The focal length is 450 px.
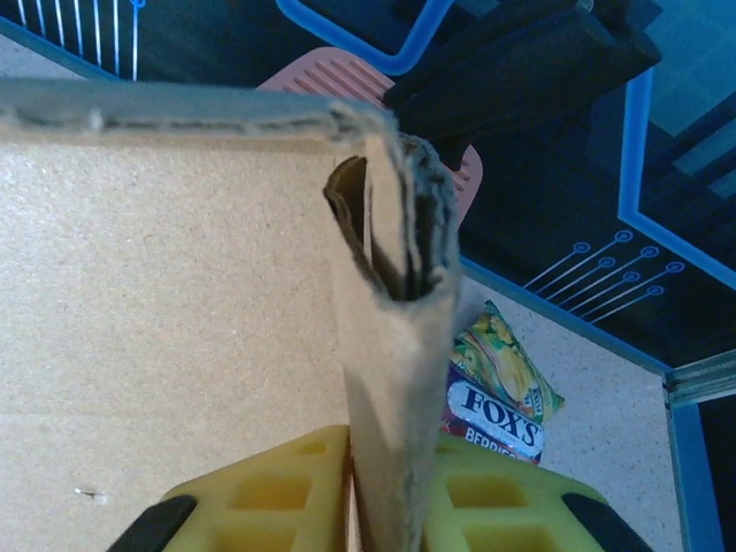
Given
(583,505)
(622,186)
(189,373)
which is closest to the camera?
(583,505)

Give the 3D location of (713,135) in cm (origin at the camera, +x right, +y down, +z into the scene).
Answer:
(28.2, -12.0, 36.6)

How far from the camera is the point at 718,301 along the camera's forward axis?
1.661ft

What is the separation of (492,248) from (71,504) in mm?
463

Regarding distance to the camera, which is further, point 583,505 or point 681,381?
point 681,381

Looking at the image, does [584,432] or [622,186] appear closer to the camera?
[622,186]

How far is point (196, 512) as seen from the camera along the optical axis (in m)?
0.060

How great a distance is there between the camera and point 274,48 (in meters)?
0.399

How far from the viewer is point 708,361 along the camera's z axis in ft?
1.912

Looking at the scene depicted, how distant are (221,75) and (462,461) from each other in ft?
1.493

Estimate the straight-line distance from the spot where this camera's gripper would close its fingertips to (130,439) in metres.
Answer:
0.091

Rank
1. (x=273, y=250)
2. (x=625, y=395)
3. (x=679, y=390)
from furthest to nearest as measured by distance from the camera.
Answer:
(x=679, y=390) > (x=625, y=395) > (x=273, y=250)

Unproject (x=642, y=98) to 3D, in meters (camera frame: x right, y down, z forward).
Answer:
(0.218, -0.146, 0.357)

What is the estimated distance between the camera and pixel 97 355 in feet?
0.408

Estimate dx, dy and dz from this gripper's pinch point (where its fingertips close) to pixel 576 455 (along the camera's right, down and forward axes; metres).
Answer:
(0.216, 0.150, 0.377)

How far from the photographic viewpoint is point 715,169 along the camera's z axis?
0.387 metres

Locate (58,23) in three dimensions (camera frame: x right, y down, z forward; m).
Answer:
(-0.301, -0.248, 0.431)

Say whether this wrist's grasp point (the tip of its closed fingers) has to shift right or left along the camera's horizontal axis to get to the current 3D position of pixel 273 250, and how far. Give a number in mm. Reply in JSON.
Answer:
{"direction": "left", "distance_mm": 24}

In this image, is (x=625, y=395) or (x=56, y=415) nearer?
(x=56, y=415)

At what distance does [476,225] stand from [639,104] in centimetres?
19.3

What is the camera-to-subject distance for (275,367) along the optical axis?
124 mm

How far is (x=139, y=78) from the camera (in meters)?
0.460

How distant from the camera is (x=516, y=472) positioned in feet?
0.228

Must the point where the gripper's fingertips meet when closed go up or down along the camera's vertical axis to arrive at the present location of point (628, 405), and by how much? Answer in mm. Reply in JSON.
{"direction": "down", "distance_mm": 116}

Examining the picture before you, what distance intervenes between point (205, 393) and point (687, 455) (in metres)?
0.629

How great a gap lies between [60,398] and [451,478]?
122mm

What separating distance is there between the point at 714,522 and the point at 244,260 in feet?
2.140
